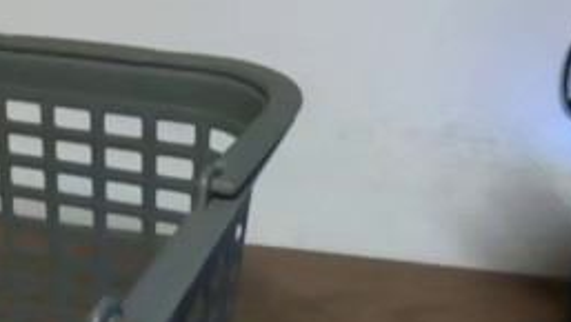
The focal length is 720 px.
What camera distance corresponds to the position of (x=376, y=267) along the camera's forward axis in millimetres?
772

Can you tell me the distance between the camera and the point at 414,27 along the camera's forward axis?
2.258ft

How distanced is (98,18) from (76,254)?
0.311m

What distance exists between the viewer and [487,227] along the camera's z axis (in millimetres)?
758

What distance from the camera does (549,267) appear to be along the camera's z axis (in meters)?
0.766

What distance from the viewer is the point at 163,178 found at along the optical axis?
1.457 feet

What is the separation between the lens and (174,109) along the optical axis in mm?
427

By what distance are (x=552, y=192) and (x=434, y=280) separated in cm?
14.5

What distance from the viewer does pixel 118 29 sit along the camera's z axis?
72.4cm

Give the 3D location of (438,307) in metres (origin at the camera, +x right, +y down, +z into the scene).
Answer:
(0.149, 0.144, 0.707)

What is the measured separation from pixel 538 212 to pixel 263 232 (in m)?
0.285

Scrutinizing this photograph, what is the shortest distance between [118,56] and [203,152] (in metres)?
0.078

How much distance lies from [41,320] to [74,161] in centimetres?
14.1

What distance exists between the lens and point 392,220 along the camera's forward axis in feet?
2.524

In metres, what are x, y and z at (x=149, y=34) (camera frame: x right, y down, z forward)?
(-0.136, -0.125, 0.722)

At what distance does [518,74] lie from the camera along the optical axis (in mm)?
693

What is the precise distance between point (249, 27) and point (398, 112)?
16.6 centimetres

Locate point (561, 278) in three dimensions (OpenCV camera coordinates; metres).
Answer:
(0.286, 0.124, 0.765)
